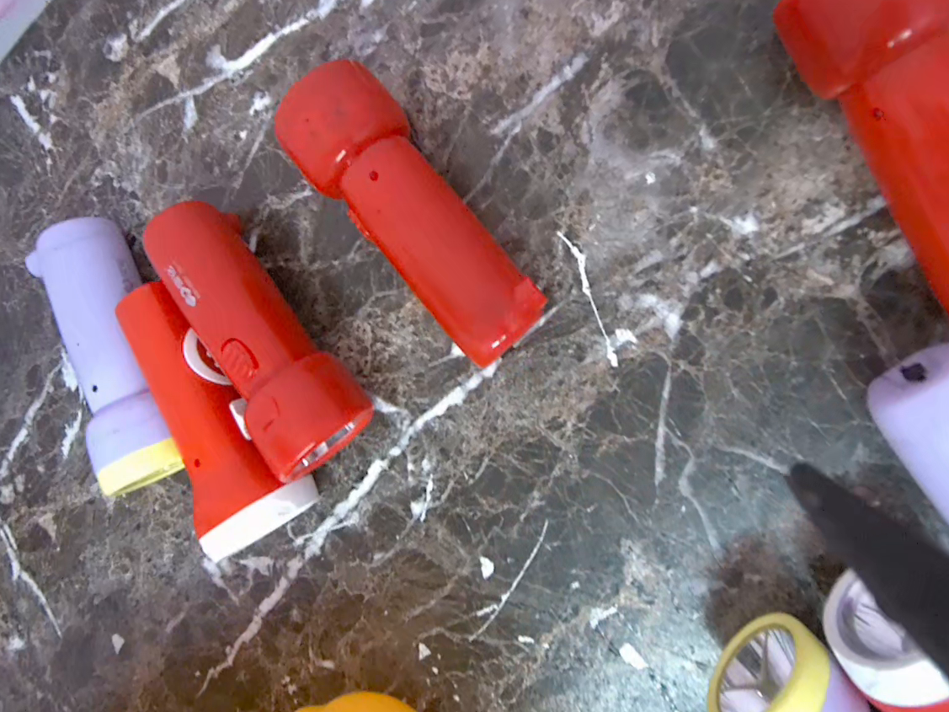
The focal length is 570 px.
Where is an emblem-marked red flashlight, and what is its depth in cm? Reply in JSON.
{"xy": [308, 409], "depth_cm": 19.7}
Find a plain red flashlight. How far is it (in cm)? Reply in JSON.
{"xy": [870, 15], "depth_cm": 14.9}
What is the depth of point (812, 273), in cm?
18.9
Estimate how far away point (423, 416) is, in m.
0.232
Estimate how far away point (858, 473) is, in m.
0.182
